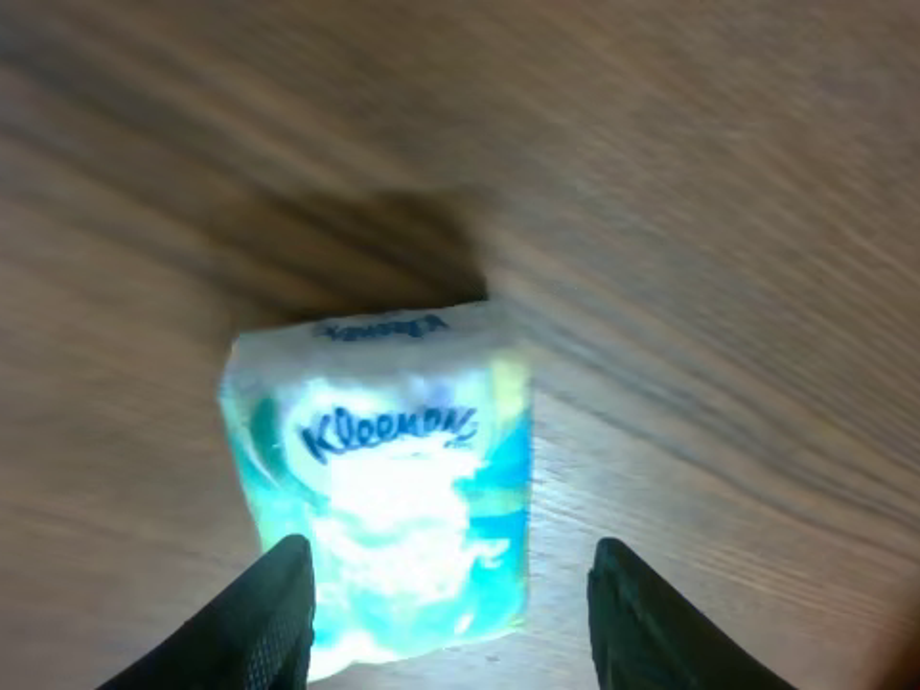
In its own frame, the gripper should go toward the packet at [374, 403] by 1cm left and 2cm up.
